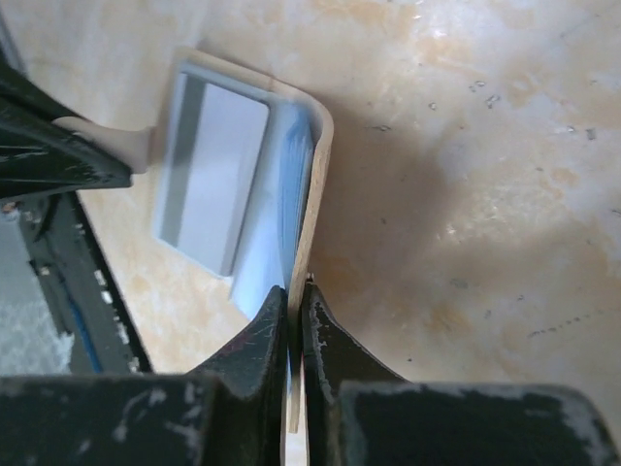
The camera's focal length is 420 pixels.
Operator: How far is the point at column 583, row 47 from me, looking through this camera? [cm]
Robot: It's 11.0 cm away.
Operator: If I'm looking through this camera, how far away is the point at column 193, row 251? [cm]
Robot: It's 21.7 cm away.
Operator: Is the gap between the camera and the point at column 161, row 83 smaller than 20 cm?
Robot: No.
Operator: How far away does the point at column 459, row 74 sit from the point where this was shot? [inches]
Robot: The point at column 459, row 74 sits about 5.2 in away.
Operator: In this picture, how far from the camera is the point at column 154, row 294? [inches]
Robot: Estimated at 10.7 in.
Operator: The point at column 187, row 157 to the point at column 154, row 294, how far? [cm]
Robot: 11.0 cm or so.
